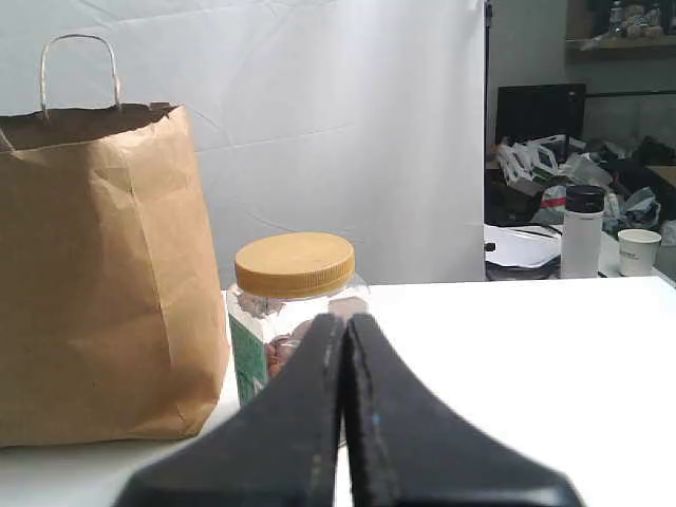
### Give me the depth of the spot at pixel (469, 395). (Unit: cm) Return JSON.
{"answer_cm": 49.2}

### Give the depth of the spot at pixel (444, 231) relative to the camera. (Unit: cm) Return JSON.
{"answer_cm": 100.1}

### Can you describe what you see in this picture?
Your gripper is in front of a clear jar with a tan lid on a white table, beside a brown paper bag, with a white backdrop and a cluttered area behind.

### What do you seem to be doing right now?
I seem to be reaching toward the clear jar, perhaps to pick it up.

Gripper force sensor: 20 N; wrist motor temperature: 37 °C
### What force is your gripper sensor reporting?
20 N

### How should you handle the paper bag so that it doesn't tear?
Lift it gently by both handles.

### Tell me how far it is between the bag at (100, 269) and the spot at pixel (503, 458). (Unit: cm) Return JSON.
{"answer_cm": 37.0}

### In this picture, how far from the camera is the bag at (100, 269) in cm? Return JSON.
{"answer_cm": 37.6}

